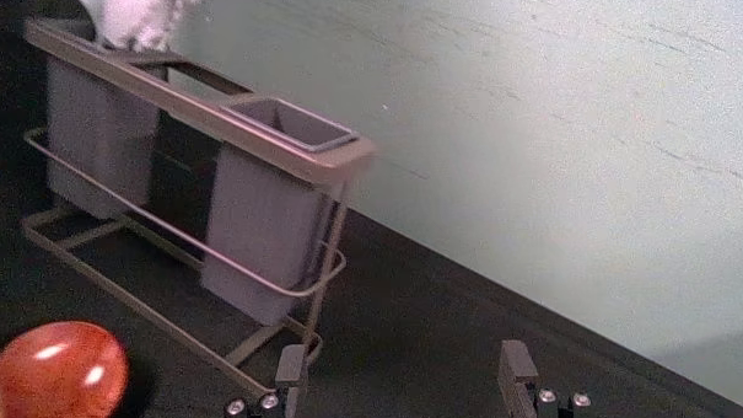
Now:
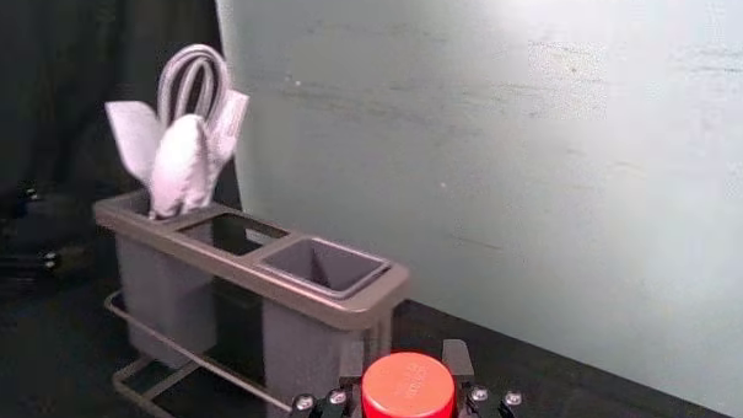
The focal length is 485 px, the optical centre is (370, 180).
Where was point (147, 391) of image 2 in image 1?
[64, 241]
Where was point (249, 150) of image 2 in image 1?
[185, 35]
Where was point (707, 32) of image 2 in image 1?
[660, 6]
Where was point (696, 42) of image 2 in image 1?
[648, 14]
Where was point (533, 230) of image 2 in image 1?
[461, 166]
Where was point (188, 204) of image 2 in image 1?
[142, 42]
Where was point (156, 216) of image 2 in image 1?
[104, 45]
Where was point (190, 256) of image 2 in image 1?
[145, 91]
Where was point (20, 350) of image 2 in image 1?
out of view
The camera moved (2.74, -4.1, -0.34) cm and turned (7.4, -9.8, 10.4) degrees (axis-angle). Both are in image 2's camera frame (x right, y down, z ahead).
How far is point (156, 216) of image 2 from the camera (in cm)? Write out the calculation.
Match in image 1: (104, 45)
Lens distortion: small
With the camera's turn undone = (104, 45) rotated by (-7.4, 9.8, -10.4) degrees = (195, 156)
Disparity in y = 156 - 216 = -60 px
Pixels from centre = 156 - 180 = -24 px
Depth = (focal length · move down - pixels from centre · move ahead) / disparity = (485 · (-4.1) - (-24) · (-0.34)) / (-60) = (-1988.5 - 8.16) / (-60) = -1996.66 / (-60) = 33.3 cm
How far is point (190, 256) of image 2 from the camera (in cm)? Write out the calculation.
Match in image 1: (145, 91)
Lens distortion: small
With the camera's turn undone = (145, 91) rotated by (-7.4, 9.8, -10.4) degrees = (235, 190)
Disparity in y = 190 - 256 = -66 px
Pixels from centre = 190 - 180 = 10 px
Depth = (focal length · move down - pixels from centre · move ahead) / disparity = (485 · (-4.1) - 10 · (-0.34)) / (-66) = (-1988.5 - (-3.4)) / (-66) = -1985.1 / (-66) = 30.1 cm
